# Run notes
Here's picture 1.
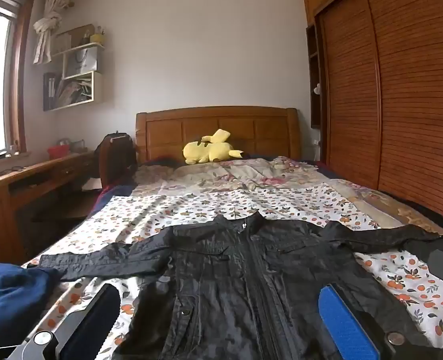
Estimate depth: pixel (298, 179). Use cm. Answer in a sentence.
Pixel (298, 179) sits about 157 cm away.
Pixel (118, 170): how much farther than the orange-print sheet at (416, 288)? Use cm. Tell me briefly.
Just about 123 cm.
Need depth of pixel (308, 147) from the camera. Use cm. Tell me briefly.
234 cm or so.
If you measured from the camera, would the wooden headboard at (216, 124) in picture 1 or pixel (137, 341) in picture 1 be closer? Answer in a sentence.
Pixel (137, 341) in picture 1 is closer to the camera.
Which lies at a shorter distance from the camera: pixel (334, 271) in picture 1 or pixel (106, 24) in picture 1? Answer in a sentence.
That would be pixel (334, 271) in picture 1.
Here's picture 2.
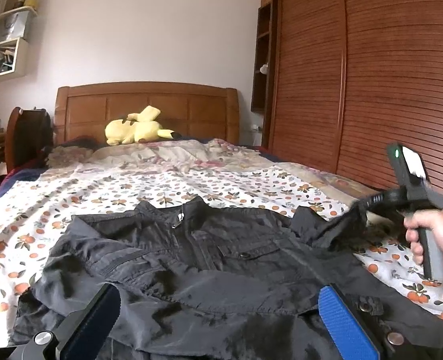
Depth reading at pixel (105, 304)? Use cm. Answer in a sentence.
It's 9 cm away.
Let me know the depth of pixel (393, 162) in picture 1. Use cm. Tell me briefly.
About 107 cm.
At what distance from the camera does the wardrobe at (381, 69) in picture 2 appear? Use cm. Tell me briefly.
Close to 85 cm.
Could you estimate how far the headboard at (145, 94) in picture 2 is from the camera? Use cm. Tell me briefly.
About 177 cm.
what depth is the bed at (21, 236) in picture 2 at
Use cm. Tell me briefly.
Roughly 39 cm from the viewpoint.
